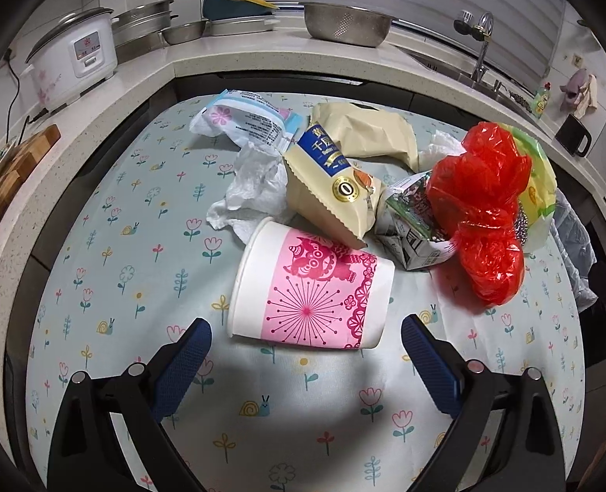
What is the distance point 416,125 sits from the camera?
0.33m

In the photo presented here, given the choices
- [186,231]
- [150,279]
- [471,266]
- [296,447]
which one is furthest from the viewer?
[186,231]

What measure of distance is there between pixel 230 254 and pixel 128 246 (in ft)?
0.34

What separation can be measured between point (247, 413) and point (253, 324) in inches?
2.51

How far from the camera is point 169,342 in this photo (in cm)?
13.9

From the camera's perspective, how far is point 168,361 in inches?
2.87

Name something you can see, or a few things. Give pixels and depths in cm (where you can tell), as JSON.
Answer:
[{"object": "beige pouch", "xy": [374, 132], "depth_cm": 24.0}, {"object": "red plastic bag", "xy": [483, 214], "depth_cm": 13.2}, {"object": "beige snack wrapper", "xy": [331, 190], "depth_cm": 13.0}, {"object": "flowered tablecloth", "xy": [108, 268], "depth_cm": 16.5}, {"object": "rice cooker", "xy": [73, 61]}, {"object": "crushed carton", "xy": [413, 229], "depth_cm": 15.0}]

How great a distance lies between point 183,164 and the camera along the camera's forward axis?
0.24 meters

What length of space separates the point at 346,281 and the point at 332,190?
0.05 metres

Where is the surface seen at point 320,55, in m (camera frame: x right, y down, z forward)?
(0.031, -0.343, 0.334)

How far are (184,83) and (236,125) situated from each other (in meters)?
0.30

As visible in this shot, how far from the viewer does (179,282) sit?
0.16 meters

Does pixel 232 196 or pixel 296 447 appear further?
pixel 232 196

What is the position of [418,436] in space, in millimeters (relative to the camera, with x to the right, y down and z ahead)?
(78, 127, 109)

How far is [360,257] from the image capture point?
0.13 metres

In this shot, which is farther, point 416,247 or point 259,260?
point 416,247

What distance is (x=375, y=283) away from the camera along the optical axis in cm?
13.0

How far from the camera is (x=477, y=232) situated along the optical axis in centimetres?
13.9
